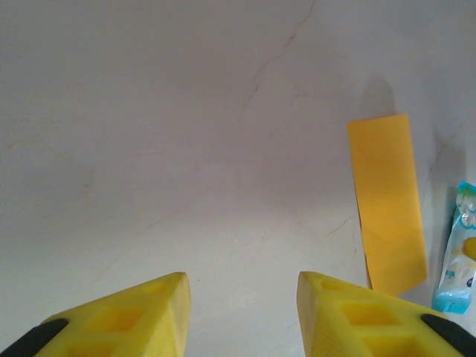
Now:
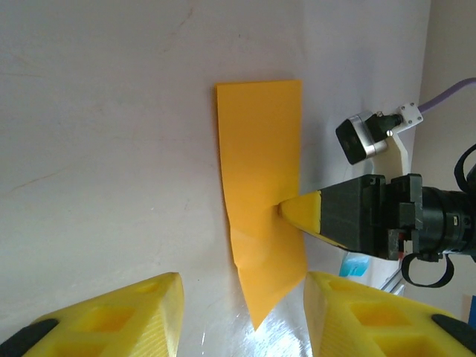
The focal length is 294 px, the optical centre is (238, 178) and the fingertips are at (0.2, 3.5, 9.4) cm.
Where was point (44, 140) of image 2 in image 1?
[163, 194]
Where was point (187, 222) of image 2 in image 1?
[265, 250]
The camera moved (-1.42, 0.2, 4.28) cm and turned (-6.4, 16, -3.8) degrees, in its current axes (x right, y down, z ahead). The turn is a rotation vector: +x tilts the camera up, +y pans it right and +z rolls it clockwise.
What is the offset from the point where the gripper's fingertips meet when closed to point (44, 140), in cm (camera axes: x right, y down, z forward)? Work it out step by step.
In image 1: (163, 194)
Lens distortion: small, but the point shifts too little to triangulate reliably
Depth by eye ≈ 13.3 cm
Right of the camera = (x - centre x) · depth / focal length = (44 - 238) · 13.3 / 294 = -8.8 cm
Down from the camera = (y - centre y) · depth / focal length = (140 - 178) · 13.3 / 294 = -1.7 cm
Offset = (right, down, depth) - fingertips = (-8.8, -1.7, 13.3) - (0.2, 3.5, 9.4) = (-9.0, -5.2, 3.9) cm
Between the fingers? no
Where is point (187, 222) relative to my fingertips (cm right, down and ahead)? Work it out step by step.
In image 1: (265, 250)
Lens distortion: small
With the camera's turn undone = (265, 250) rotated by (6.4, -16, 3.8) degrees = (179, 216)
Disparity in x = 179 - 187 = -8 px, too small to triangulate
Depth by eye ≈ 19.9 cm
Right of the camera = (x - centre x) · depth / focal length = (187 - 238) · 19.9 / 294 = -3.5 cm
Down from the camera = (y - centre y) · depth / focal length = (222 - 178) · 19.9 / 294 = 3.0 cm
Offset = (right, down, depth) - fingertips = (-3.5, 3.0, 19.9) - (0.2, 3.5, 9.4) = (-3.7, -0.5, 10.5) cm
Between the fingers? no
